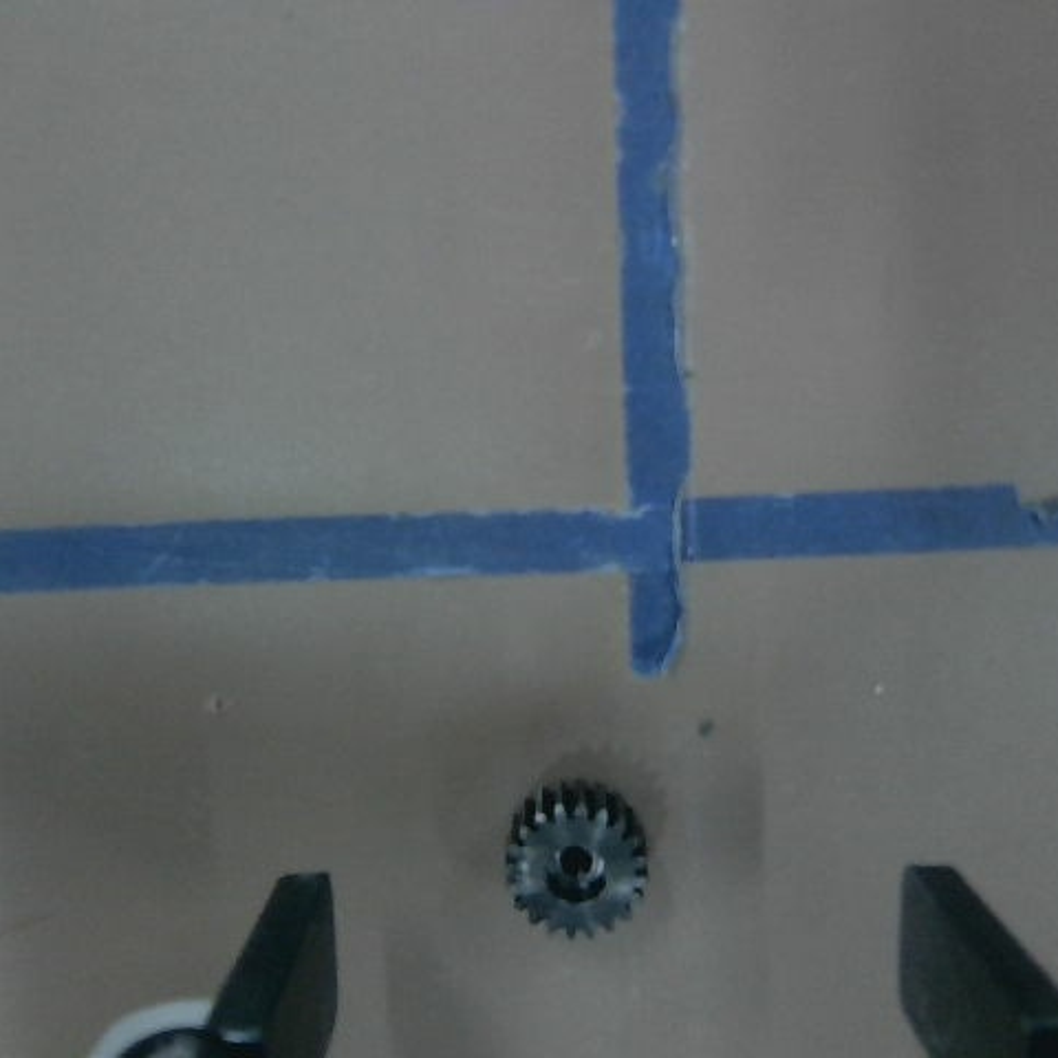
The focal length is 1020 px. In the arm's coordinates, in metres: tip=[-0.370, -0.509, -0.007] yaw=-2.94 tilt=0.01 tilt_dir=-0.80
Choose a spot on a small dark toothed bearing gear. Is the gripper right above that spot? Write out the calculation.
Small dark toothed bearing gear: pixel (574, 862)
Going straight down, the gripper lands at: (612, 899)
Offset right in the image ~ -0.006 m
Offset up in the image ~ 0.006 m
Image right, in the arm's axes = (cos(yaw), sin(yaw)) = (cos(-2.94), sin(-2.94)) = (-0.980, -0.200)
Image up, in the arm's axes = (-sin(yaw), cos(yaw)) = (0.200, -0.980)
Move = offset right * image right + offset up * image up = -0.006 * (-0.980, -0.200) + 0.006 * (0.200, -0.980) = (0.007, -0.005) m
Goal = tip + move = (-0.370, -0.509) + (0.007, -0.005) = (-0.363, -0.514) m
Distance to move = sqrt(0.007**2 + (-0.005)**2) = 0.009 m
Lined up (within 0.02 m)? 0.009 < 0.02, so yes
